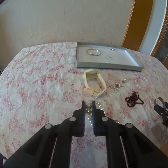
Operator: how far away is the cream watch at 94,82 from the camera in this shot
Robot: 23.7 cm
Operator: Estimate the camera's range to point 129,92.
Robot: 22.1 cm
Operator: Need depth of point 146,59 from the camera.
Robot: 42.3 cm
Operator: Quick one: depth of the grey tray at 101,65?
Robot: 27.0 cm
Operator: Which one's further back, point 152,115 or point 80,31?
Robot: point 80,31
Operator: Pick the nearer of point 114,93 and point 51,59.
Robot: point 114,93
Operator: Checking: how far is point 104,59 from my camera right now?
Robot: 33.0 cm
